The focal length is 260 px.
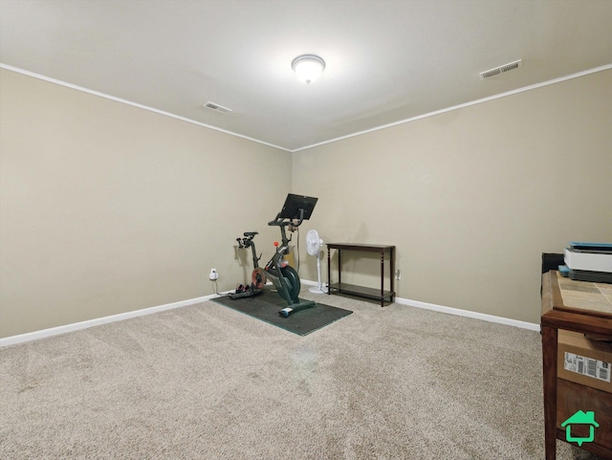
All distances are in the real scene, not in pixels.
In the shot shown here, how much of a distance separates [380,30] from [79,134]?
3238 mm

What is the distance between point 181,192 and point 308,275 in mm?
2679

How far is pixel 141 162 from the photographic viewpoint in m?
3.28

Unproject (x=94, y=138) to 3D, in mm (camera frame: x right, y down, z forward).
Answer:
(-2427, -1052, 2938)

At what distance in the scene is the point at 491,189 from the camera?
3.01 metres

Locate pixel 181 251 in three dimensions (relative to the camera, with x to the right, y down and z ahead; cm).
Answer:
(-178, 30, 367)

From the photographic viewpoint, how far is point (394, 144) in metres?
3.79

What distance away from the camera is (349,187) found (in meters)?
4.34

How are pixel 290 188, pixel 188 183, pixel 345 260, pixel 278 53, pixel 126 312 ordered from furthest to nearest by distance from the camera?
pixel 290 188, pixel 345 260, pixel 188 183, pixel 126 312, pixel 278 53

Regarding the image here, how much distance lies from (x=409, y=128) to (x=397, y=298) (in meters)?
2.46

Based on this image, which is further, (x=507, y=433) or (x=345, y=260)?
(x=345, y=260)

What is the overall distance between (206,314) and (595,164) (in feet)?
14.8

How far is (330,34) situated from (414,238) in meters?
2.68

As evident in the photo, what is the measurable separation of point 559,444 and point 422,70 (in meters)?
2.91

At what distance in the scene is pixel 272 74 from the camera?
2561mm

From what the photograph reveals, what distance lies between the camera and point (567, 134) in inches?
102

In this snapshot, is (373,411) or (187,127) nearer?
(373,411)

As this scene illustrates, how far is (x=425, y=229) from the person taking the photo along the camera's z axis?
353 centimetres

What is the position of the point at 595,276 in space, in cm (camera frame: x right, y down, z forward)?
(165, 27, 146)

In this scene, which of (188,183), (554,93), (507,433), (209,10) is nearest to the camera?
(507,433)

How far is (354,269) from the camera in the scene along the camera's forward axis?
4.30 m

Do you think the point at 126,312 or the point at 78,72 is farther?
the point at 126,312

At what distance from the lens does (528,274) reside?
2.79 metres
